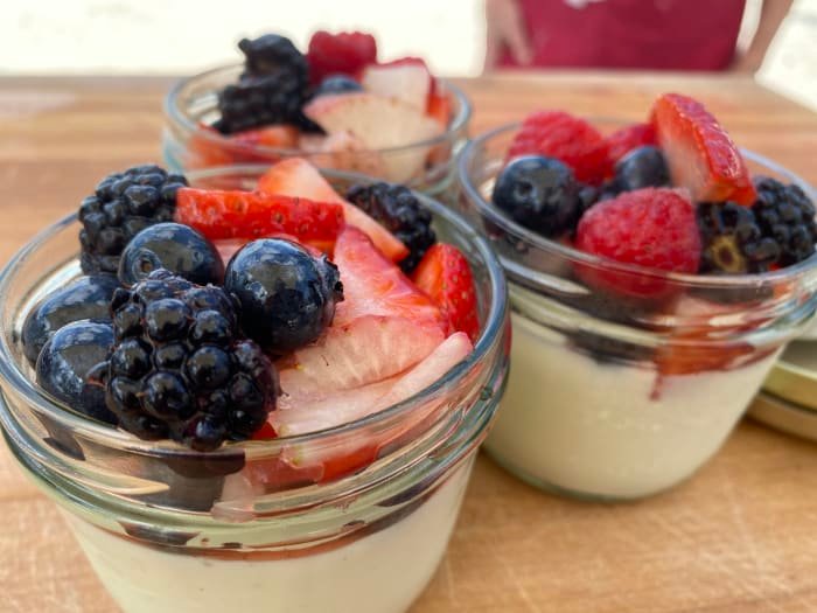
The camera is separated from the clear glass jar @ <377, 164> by 24.3 cm.
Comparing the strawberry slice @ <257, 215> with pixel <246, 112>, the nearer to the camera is the strawberry slice @ <257, 215>.
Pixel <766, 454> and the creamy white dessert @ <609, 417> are 4.8 cm apart.
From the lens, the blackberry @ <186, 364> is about 15.4 cm away.
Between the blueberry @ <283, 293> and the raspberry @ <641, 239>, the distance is 7.0 cm.
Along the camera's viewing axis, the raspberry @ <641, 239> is 20.4 cm out.
